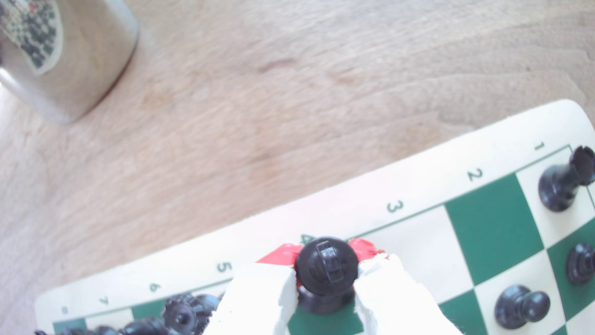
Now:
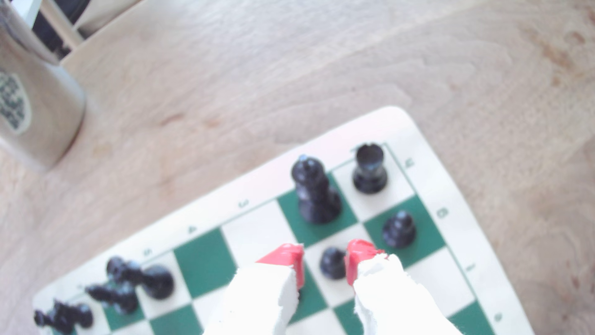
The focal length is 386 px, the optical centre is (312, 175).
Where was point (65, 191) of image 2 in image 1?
[95, 154]
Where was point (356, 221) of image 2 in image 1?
[541, 247]
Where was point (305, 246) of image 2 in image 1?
[478, 280]
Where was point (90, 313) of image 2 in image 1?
out of view
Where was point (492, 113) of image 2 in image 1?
out of view
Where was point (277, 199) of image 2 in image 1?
[446, 205]
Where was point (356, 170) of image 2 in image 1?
[553, 177]
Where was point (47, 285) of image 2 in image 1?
[56, 286]
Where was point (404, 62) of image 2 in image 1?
[571, 50]
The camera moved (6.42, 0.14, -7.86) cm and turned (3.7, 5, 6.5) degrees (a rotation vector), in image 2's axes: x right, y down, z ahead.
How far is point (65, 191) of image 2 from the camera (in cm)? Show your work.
Match in image 1: (95, 154)
Lens distortion: too large to triangulate
Estimated depth ≈ 26.1 cm
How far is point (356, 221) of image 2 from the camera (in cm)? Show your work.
Match in image 1: (541, 247)
Lens distortion: too large to triangulate
Estimated depth ≈ 21.9 cm
